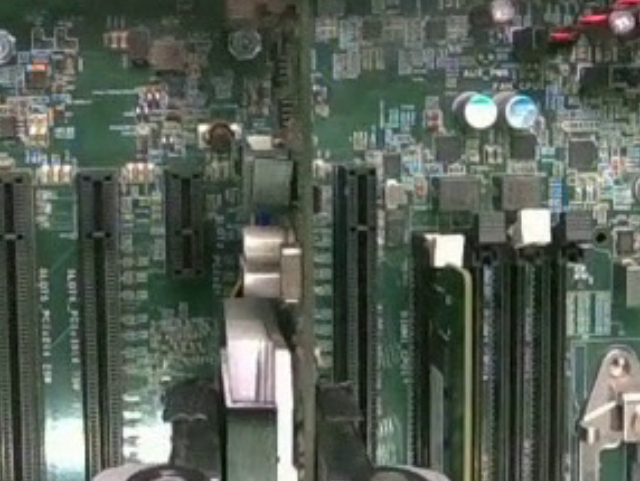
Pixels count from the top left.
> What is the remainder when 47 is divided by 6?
The remainder is 5.
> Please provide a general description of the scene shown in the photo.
The photo shows a close view of a green circuit board crowded with small electronic components and long dark slots. An upright circuit card with silvery metal parts stands near the middle, and a memory module with a white latch is seated towards the right. Dark gripper fingers are visible at the bottom edge.
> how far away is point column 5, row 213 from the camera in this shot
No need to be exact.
8 in
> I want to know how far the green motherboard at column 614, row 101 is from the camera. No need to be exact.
9 in
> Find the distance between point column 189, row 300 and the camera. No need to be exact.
8 in
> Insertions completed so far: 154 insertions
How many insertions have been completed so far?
154 insertions
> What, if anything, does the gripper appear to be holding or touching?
The gripper appears to be holding the upright circuit card with silvery metal parts.
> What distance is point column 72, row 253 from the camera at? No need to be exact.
8 in
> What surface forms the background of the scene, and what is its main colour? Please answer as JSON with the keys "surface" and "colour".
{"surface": "circuit board", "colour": "green"}
